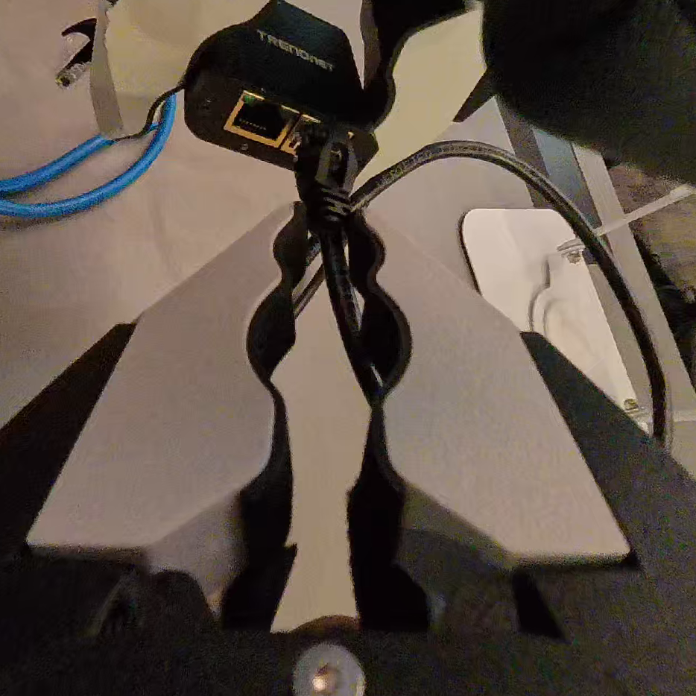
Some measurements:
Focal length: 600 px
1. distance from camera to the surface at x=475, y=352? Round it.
The camera is separated from the surface at x=475, y=352 by 9 cm.
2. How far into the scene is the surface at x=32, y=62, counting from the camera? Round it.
The camera sees the surface at x=32, y=62 at a depth of 26 cm.
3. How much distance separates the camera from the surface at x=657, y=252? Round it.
From the viewpoint of this photo, the surface at x=657, y=252 is 248 cm away.
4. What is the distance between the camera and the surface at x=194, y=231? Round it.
From the viewpoint of this photo, the surface at x=194, y=231 is 30 cm away.
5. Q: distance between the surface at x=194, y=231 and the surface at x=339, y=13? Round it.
In the real scene, the surface at x=194, y=231 and the surface at x=339, y=13 are separated by 23 cm, point to point.
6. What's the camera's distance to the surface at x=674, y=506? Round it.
The surface at x=674, y=506 appears at a camera distance of 7 cm.
